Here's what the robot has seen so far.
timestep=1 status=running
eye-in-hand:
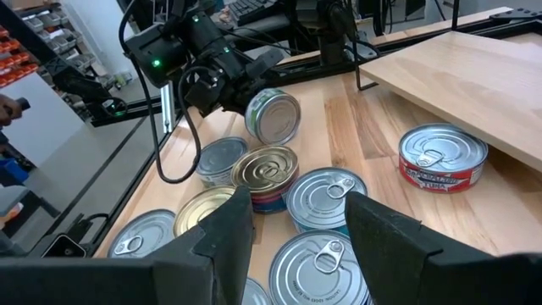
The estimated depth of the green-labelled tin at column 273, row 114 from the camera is 38.4 cm.
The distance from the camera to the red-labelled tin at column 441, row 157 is 29.4 cm.
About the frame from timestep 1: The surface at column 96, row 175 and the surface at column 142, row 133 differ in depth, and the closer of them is the surface at column 96, row 175.
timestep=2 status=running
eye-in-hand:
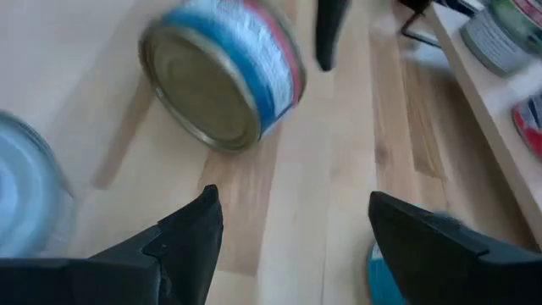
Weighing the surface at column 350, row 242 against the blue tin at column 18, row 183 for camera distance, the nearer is the blue tin at column 18, row 183.
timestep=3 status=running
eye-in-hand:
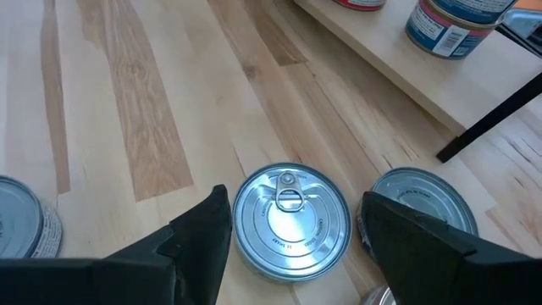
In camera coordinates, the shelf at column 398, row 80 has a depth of 27.8 cm.
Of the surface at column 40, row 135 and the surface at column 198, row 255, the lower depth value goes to the surface at column 198, row 255.
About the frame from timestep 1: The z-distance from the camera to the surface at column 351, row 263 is 22.7 cm.
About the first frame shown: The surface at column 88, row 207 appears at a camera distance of 188.1 cm.
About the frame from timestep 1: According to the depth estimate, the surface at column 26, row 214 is 202.9 cm from the camera.
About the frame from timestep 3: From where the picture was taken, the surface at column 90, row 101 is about 25.8 cm away.
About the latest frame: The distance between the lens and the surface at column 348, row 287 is 20.3 cm.
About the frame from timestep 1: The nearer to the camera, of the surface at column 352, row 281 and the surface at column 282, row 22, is the surface at column 352, row 281.
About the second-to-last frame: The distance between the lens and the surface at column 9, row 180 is 10.2 cm.
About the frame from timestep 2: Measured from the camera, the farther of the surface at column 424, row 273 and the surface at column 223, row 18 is the surface at column 223, row 18.
